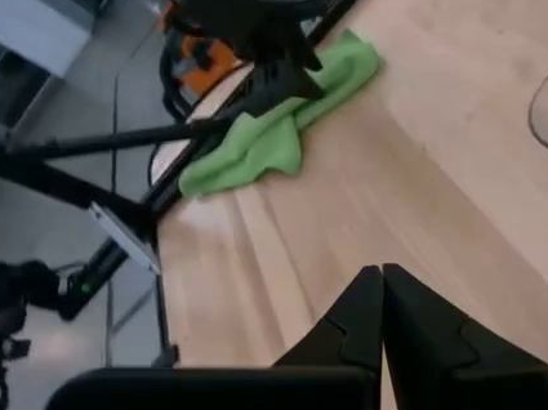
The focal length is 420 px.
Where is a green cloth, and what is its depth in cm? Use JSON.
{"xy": [261, 147], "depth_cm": 57.1}
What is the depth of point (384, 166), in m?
0.441
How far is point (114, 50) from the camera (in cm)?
473.6
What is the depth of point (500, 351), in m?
0.062
